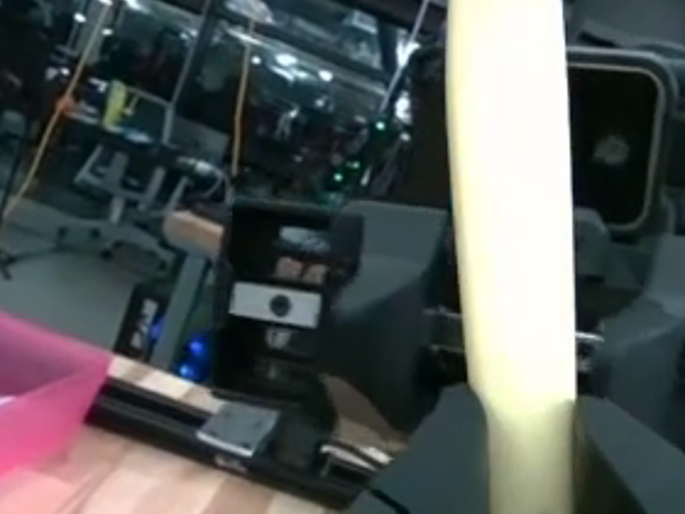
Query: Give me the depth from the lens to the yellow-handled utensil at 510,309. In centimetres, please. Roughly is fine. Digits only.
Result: 10
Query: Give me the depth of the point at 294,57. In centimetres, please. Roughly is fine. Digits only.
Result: 441
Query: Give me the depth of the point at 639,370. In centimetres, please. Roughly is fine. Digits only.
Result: 13
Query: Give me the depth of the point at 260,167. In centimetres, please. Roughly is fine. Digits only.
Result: 436
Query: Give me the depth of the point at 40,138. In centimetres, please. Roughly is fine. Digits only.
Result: 439
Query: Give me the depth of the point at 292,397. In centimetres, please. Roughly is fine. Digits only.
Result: 23
